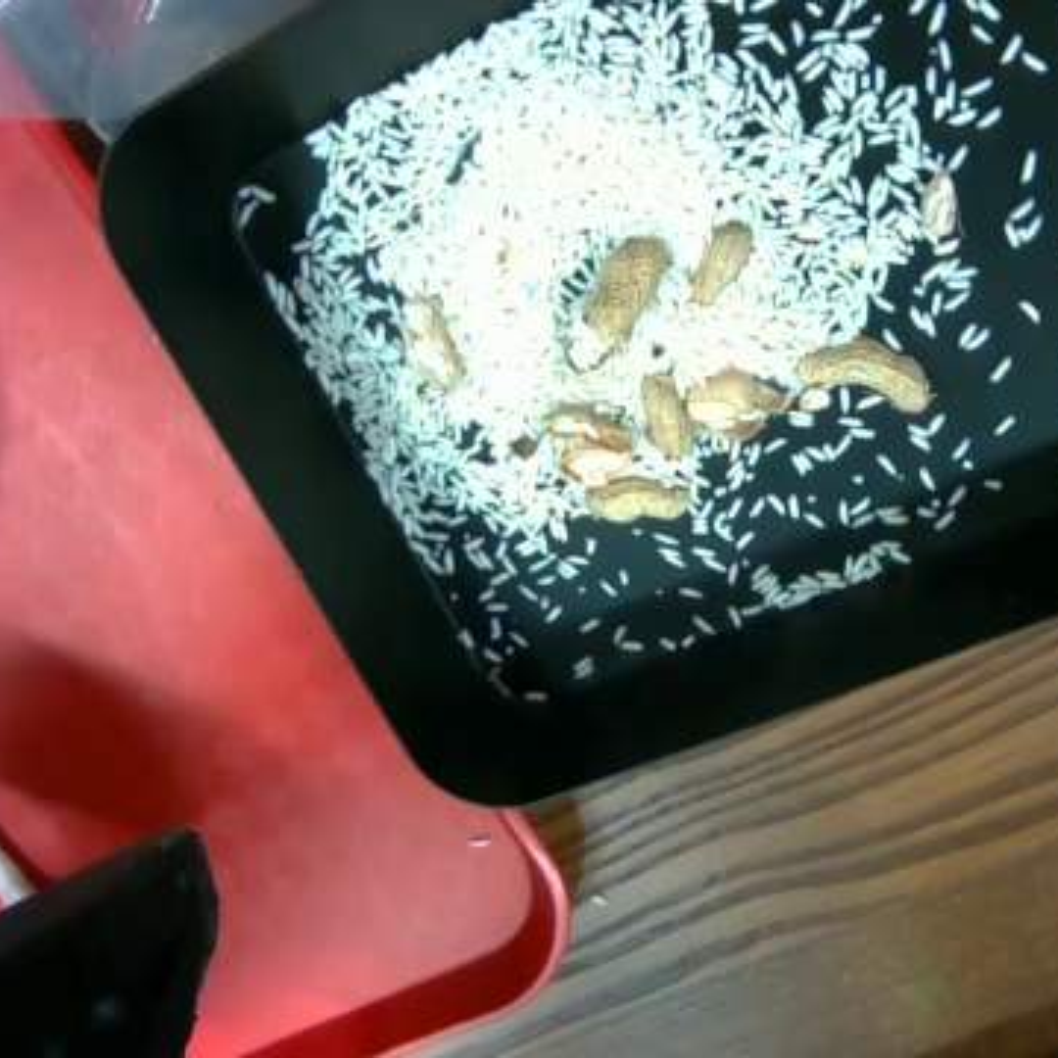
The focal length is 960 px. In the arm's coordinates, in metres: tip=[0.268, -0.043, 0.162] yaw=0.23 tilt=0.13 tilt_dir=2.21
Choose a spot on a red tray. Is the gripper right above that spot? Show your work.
Red tray: at (86, 636)
Spot straight below the gripper: (707, 468)
Error right in the picture ≈ -0.189 m
Error up in the picture ≈ -0.057 m
Picture right, in the arm's axes = (cos(yaw), sin(yaw)) = (cos(0.23), sin(0.23)) = (0.974, 0.228)
Picture up, in the arm's axes = (-sin(yaw), cos(yaw)) = (-0.228, 0.974)
Move = error right × picture right + error up × picture up = -0.189 × (0.974, 0.228) + (-0.057) × (-0.228, 0.974) = (-0.171, -0.099) m
New position = tip + move = (0.268, -0.043) + (-0.171, -0.099) = (0.097, -0.142) m
Distance to move = √((-0.171)² + (-0.099)²) = 0.198 m
Lined up (within 0.02 m)? 0.198 ≥ 0.02, so no
